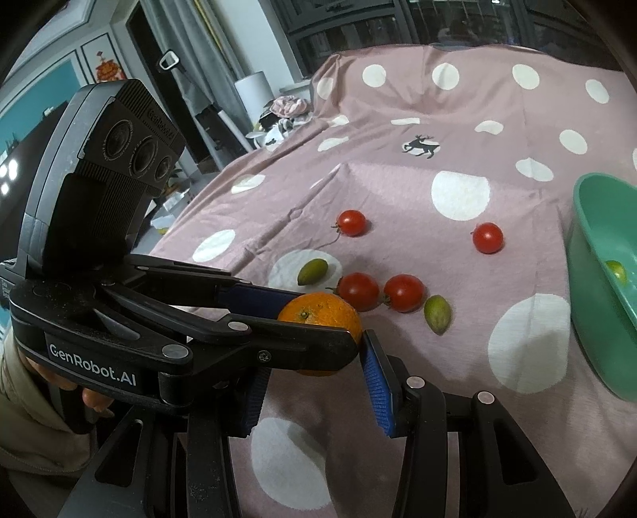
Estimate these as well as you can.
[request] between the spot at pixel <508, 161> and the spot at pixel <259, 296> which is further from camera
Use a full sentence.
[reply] For the spot at pixel <508, 161> versus the spot at pixel <259, 296>, the deeper object is the spot at pixel <508, 161>.
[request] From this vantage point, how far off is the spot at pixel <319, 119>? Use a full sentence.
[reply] The distance between the lens and the spot at pixel <319, 119> is 570 millimetres.
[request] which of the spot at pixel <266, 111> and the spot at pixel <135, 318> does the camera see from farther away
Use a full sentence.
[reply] Of the spot at pixel <266, 111> and the spot at pixel <135, 318>, the camera is farther from the spot at pixel <266, 111>.
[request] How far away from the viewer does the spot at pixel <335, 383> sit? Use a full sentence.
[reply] Seen from the camera, the spot at pixel <335, 383> lies at a depth of 145 millimetres.
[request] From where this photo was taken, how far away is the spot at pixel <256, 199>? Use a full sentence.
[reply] The z-distance from the camera to the spot at pixel <256, 199> is 388 millimetres.
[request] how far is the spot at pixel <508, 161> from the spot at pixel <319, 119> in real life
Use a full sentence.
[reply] Taking depth into account, the spot at pixel <319, 119> and the spot at pixel <508, 161> are 485 millimetres apart.
